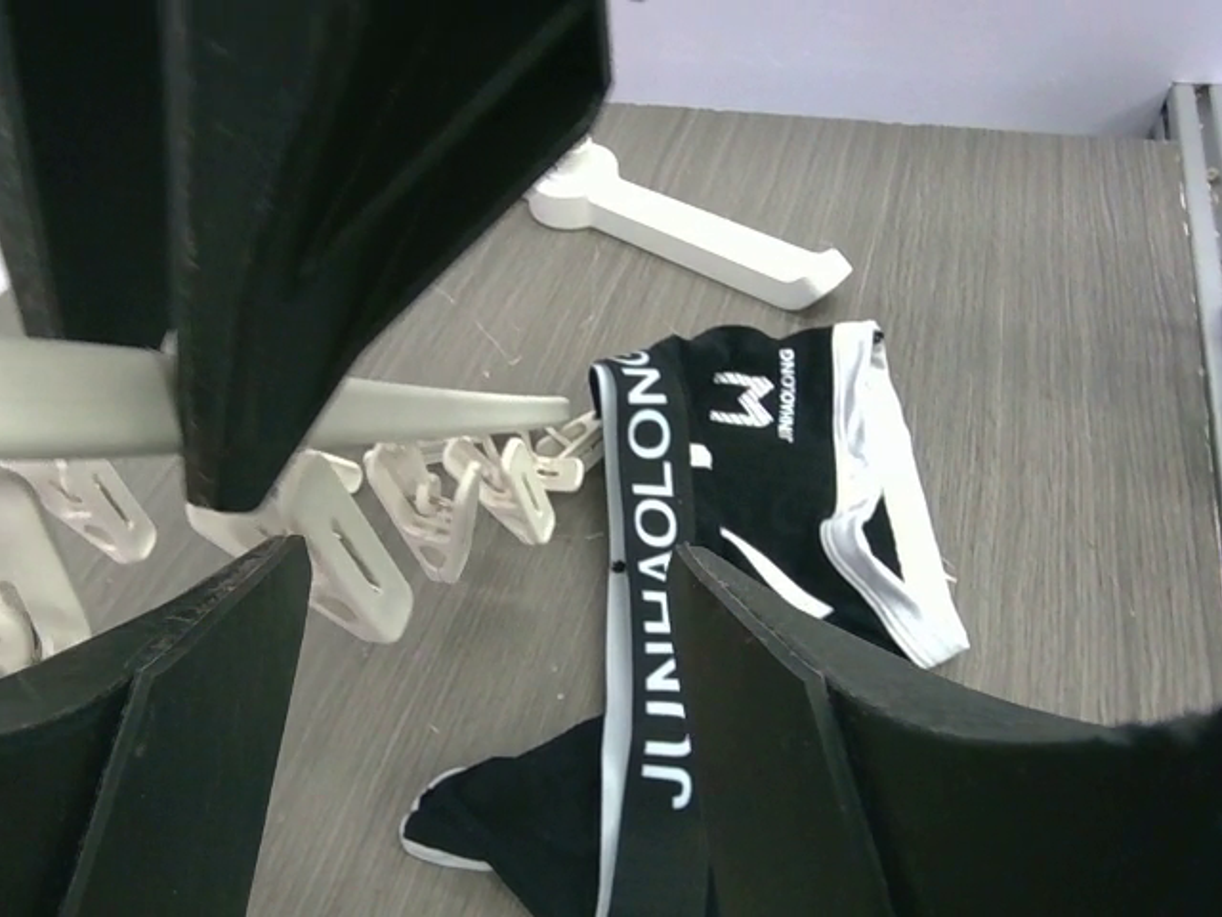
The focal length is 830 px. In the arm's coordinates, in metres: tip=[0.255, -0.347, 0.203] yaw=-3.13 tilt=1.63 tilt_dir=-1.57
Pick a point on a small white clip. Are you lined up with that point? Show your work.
Small white clip: at (432, 516)
Going straight down, the gripper lands at: (482, 562)
Error right in the image ≈ -0.030 m
Error up in the image ≈ 0.076 m
Image right, in the arm's axes = (cos(yaw), sin(yaw)) = (cos(-3.13), sin(-3.13)) = (-1.000, -0.012)
Image up, in the arm's axes = (-sin(yaw), cos(yaw)) = (0.012, -1.000)
Move = error right × image right + error up × image up = -0.030 × (-1.000, -0.012) + 0.076 × (0.012, -1.000) = (0.031, -0.076) m
Target = tip + move = (0.255, -0.347) + (0.031, -0.076) = (0.286, -0.423) m
Length of the move = √(0.031² + (-0.076)²) = 0.082 m
Lined up (within 0.02 m)? 0.082 ≥ 0.02, so no
